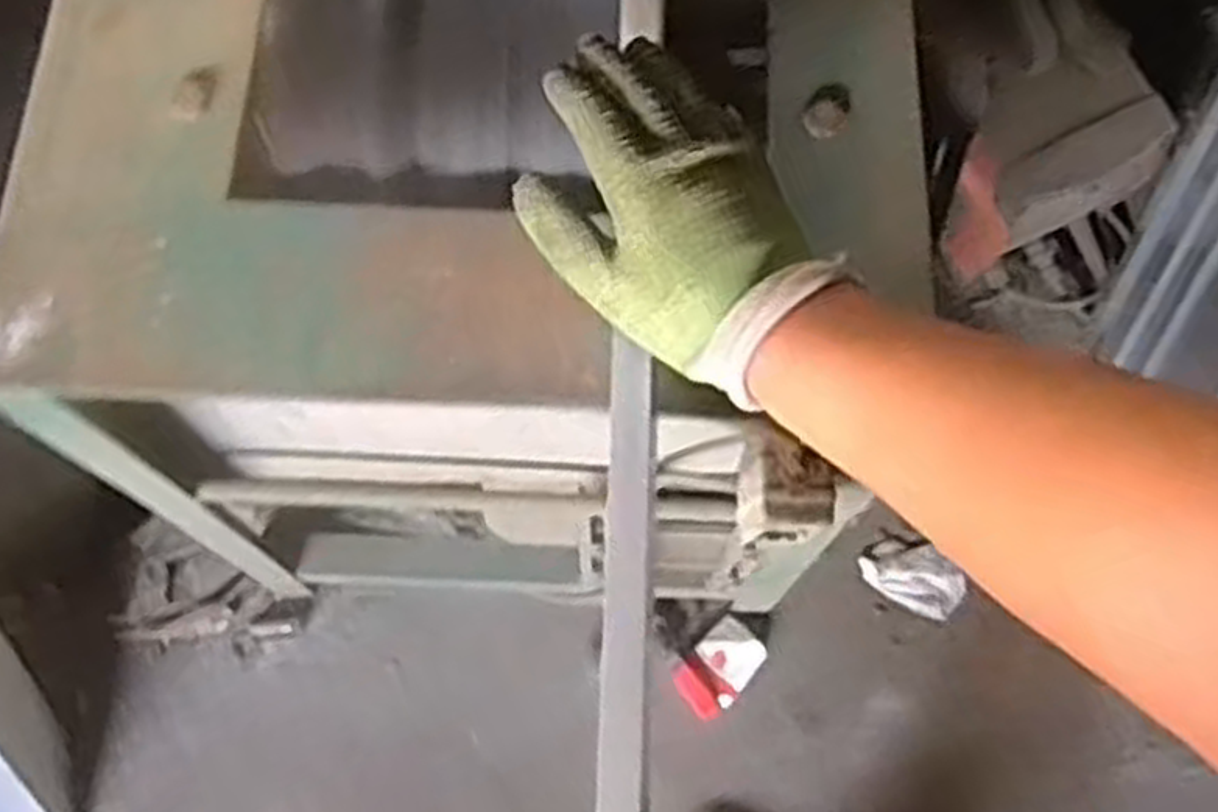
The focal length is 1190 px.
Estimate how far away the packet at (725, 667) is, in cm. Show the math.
Edge pixels: (757, 621), (691, 710)
Actual size ≈ 12.7 cm
Size in pixels = sqrt((757 - 691)^2 + (710 - 621)^2) = 111 px
Depth = focal length * actual size / size in pixels = 1190 * 12.7 / 111 = 136.2 cm
